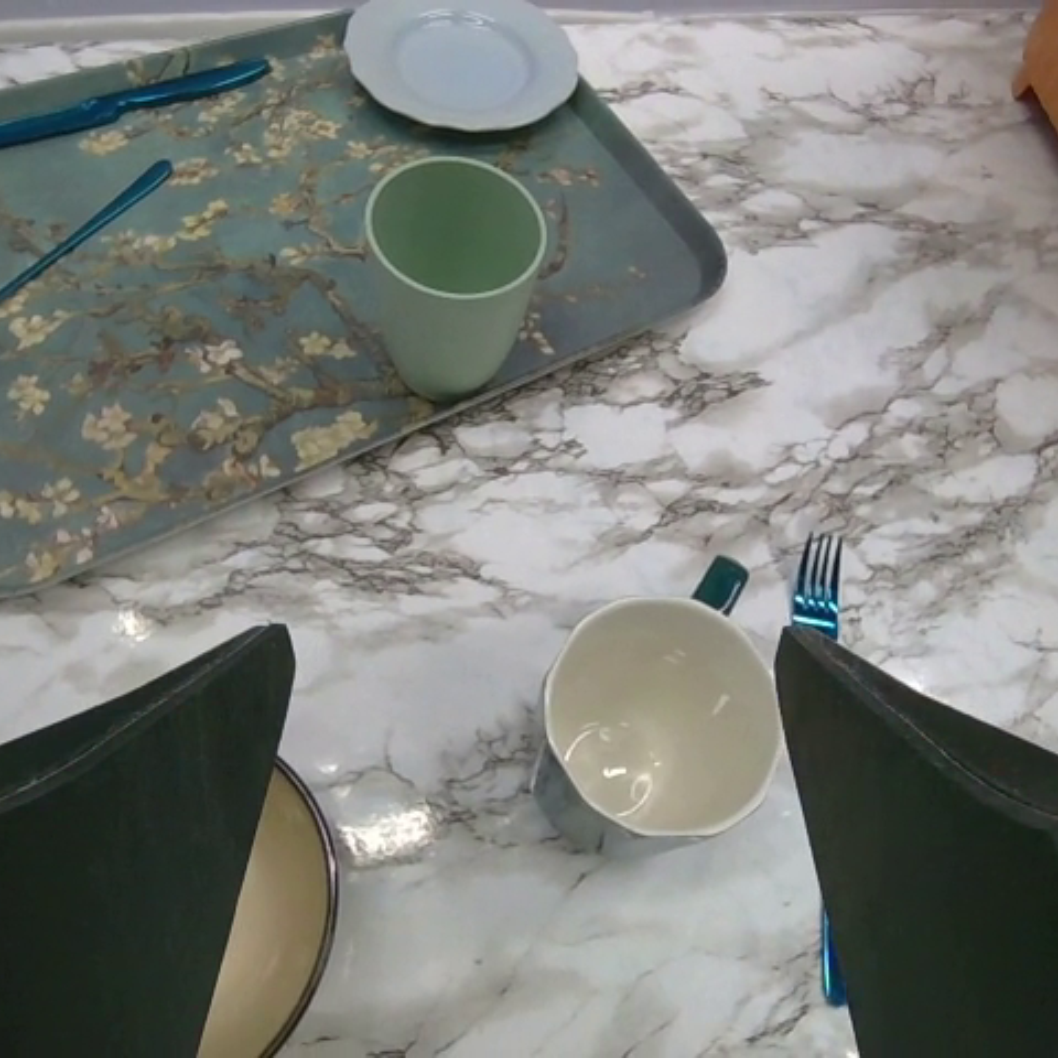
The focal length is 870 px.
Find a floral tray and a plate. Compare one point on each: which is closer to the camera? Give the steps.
Floral tray: at (195, 362), depth: about 44.5 cm
Plate: at (483, 65), depth: about 56.6 cm
Comparison: 44.5 < 56.6
Answer: floral tray
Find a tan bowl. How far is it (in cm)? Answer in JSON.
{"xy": [283, 926], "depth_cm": 32.2}
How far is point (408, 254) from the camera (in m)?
0.406
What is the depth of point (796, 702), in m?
0.138
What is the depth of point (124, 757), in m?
0.094
